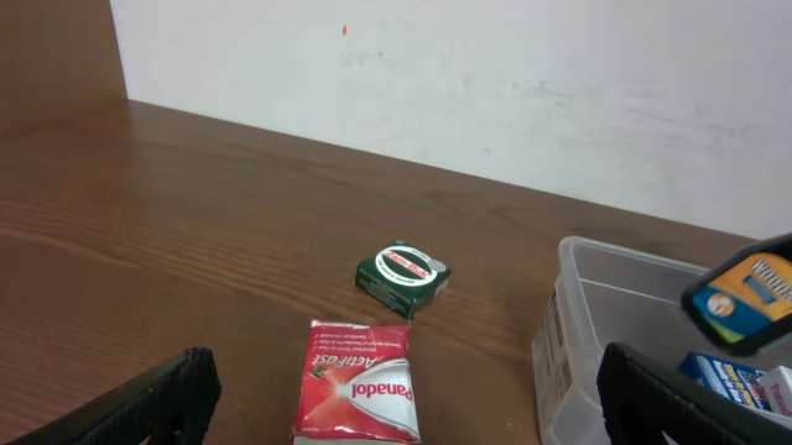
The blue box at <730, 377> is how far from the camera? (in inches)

11.6 in

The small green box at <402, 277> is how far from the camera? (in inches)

13.5 in

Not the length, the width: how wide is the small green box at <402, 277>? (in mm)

62 mm

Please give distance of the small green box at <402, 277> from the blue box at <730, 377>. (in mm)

257 mm

